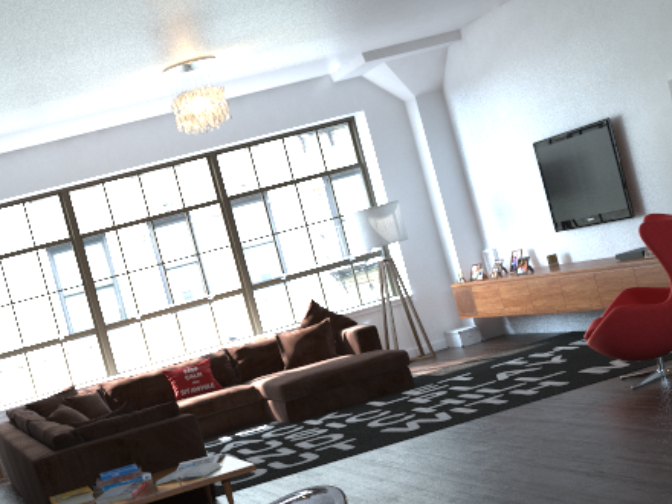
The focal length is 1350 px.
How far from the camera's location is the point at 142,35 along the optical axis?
891 cm

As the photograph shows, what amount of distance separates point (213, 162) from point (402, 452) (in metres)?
6.03

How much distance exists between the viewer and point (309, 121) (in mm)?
13771

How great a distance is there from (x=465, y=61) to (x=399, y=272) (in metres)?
2.28

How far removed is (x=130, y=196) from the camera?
13527mm

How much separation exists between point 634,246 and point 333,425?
294 cm

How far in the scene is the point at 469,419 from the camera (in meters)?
8.96

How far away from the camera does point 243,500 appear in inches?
317

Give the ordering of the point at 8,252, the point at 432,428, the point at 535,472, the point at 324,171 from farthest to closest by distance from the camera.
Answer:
the point at 324,171 > the point at 8,252 > the point at 432,428 > the point at 535,472

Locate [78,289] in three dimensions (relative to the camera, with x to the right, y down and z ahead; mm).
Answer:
(-2548, 367, 13260)

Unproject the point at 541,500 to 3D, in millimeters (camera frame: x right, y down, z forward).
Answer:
(919, 1119, 6172)

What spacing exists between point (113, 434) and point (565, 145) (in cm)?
518

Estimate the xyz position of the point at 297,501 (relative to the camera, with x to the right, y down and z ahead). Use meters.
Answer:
(-0.06, 0.39, 2.12)

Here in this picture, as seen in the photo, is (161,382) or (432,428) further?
(161,382)

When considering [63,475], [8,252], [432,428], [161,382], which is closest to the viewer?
[63,475]

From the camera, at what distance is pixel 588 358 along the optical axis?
10.5 metres

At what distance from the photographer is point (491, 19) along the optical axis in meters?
12.6

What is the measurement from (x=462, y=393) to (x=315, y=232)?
4.14 m

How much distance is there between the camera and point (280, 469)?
348 inches

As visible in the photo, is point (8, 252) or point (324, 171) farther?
point (324, 171)

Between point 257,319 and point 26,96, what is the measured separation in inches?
176

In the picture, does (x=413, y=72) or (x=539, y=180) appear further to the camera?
(x=413, y=72)

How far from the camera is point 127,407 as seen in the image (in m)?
8.58
